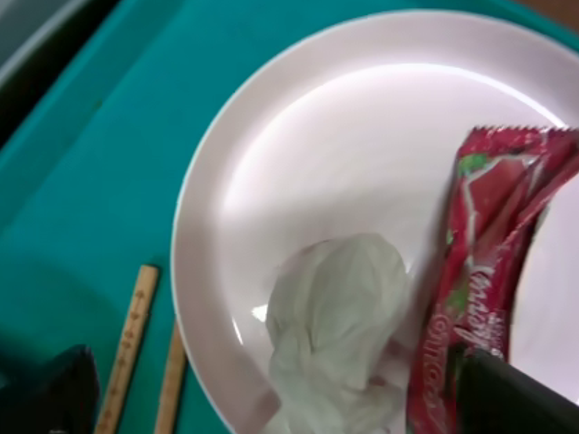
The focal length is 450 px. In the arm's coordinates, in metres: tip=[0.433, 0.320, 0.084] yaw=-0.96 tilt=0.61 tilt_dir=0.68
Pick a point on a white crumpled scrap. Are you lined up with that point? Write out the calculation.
White crumpled scrap: at (342, 311)
Where the gripper would land if it went straight down: (282, 344)
Offset right in the picture: about 0.020 m
Offset up in the picture: about 0.011 m
Picture right, in the arm's axes = (cos(yaw), sin(yaw)) = (cos(-0.96), sin(-0.96)) = (0.574, -0.819)
Picture up, in the arm's axes = (-sin(yaw), cos(yaw)) = (0.819, 0.574)
Move = offset right * picture right + offset up * picture up = 0.020 * (0.574, -0.819) + 0.011 * (0.819, 0.574) = (0.020, -0.010) m
New position = tip + move = (0.433, 0.320) + (0.020, -0.010) = (0.453, 0.310) m
Distance to move = sqrt(0.020^2 + (-0.010)^2) = 0.022 m
Lined up (within 0.02 m)? 0.022 >= 0.02, so no
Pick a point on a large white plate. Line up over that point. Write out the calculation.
Large white plate: at (348, 140)
Where the gripper would land if it went straight down: (282, 344)
Offset right in the picture: about 0.026 m
Offset up in the picture: about 0.075 m
Picture right, in the arm's axes = (cos(yaw), sin(yaw)) = (cos(-0.96), sin(-0.96)) = (0.574, -0.819)
Picture up, in the arm's axes = (-sin(yaw), cos(yaw)) = (0.819, 0.574)
Move = offset right * picture right + offset up * picture up = 0.026 * (0.574, -0.819) + 0.075 * (0.819, 0.574) = (0.076, 0.022) m
New position = tip + move = (0.433, 0.320) + (0.076, 0.022) = (0.509, 0.342) m
Distance to move = sqrt(0.076^2 + 0.022^2) = 0.079 m
Lined up to begin with (within 0.02 m)? 0.079 >= 0.02, so no
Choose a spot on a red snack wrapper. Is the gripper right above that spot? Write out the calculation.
Red snack wrapper: at (487, 264)
Where the gripper would land if it went straight down: (282, 344)
Offset right in the picture: about 0.066 m
Offset up in the picture: about 0.026 m
Picture right, in the arm's axes = (cos(yaw), sin(yaw)) = (cos(-0.96), sin(-0.96)) = (0.574, -0.819)
Picture up, in the arm's axes = (-sin(yaw), cos(yaw)) = (0.819, 0.574)
Move = offset right * picture right + offset up * picture up = 0.066 * (0.574, -0.819) + 0.026 * (0.819, 0.574) = (0.059, -0.039) m
New position = tip + move = (0.433, 0.320) + (0.059, -0.039) = (0.492, 0.281) m
Distance to move = sqrt(0.059^2 + (-0.039)^2) = 0.071 m
Lined up (within 0.02 m)? 0.071 >= 0.02, so no
